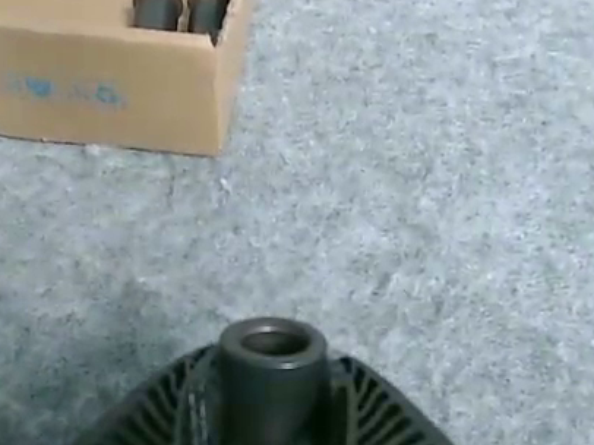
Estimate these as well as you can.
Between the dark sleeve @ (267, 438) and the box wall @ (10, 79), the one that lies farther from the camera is the box wall.
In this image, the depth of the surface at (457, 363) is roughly 19.8 cm.
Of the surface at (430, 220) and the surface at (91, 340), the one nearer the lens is the surface at (91, 340).
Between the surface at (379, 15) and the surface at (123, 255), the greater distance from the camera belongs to the surface at (379, 15).
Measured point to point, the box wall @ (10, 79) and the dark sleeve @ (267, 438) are 16.5 cm apart.
